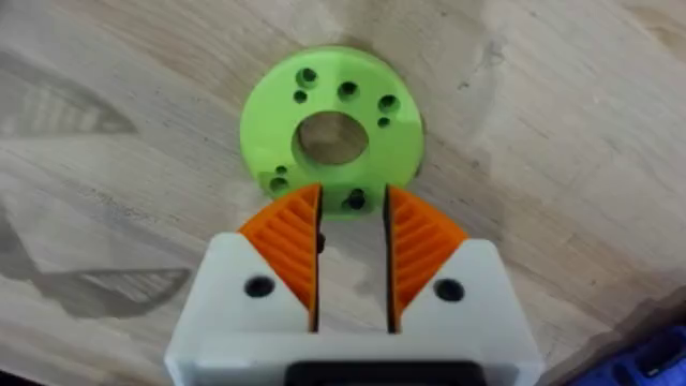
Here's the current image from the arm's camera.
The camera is 19.3 cm above the tabletop.
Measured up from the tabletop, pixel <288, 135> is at 2.1 cm.
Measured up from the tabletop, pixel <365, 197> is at 2.0 cm.
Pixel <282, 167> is 1.8 cm above the tabletop.
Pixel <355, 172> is 1.6 cm above the tabletop.
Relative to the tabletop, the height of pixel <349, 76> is 2.1 cm.
